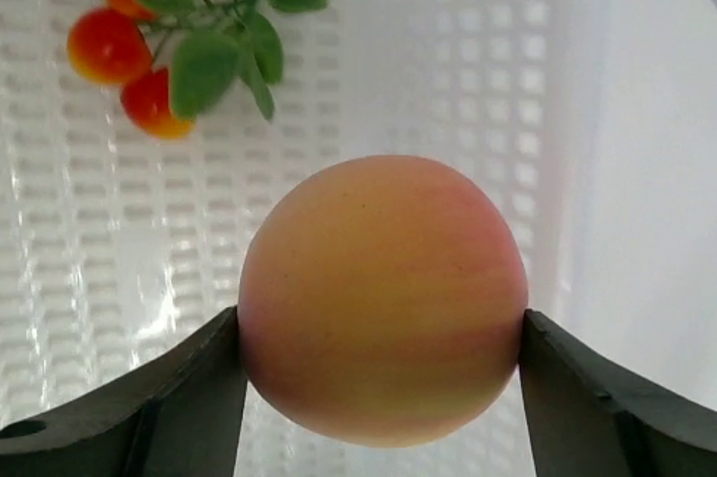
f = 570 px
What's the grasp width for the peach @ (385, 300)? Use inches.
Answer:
2.6 in.
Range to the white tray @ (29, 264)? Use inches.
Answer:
8.2 in.
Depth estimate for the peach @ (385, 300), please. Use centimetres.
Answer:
12.0 cm.
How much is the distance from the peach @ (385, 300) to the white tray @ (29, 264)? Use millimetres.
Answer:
161 mm.
